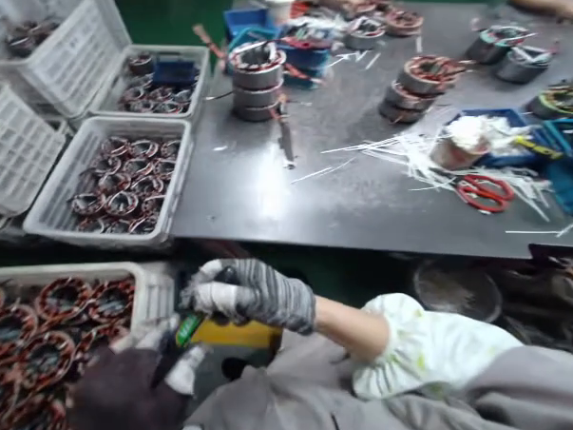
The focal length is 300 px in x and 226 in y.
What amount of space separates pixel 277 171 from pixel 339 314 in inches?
17.36

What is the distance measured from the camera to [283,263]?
1.247 meters

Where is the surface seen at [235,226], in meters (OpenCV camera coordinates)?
(-0.109, 0.031, 0.632)

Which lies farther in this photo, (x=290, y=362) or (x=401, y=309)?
(x=290, y=362)

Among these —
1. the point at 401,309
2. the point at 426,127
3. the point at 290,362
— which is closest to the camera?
the point at 401,309

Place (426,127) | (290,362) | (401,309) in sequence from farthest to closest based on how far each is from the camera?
(426,127)
(290,362)
(401,309)

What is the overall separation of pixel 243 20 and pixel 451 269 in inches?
55.02

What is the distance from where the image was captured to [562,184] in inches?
31.12

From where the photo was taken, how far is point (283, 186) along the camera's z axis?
67.6cm

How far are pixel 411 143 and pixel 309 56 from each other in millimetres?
386

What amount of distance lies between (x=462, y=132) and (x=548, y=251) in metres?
0.740

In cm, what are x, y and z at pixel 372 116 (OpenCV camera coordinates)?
(23.2, -35.6, 81.4)

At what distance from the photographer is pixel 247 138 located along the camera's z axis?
0.709 meters

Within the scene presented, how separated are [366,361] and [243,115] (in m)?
0.651

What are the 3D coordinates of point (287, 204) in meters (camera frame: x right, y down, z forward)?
(-0.002, -0.031, 0.663)

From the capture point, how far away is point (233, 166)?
0.671 metres

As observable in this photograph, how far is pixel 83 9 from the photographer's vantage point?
34.09 inches

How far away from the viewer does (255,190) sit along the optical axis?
0.664 m

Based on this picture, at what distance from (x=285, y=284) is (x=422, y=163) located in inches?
24.23

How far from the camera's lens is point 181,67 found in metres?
1.213

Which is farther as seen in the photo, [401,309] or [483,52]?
[483,52]

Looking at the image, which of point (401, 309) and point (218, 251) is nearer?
point (401, 309)

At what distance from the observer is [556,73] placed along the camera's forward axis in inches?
40.09
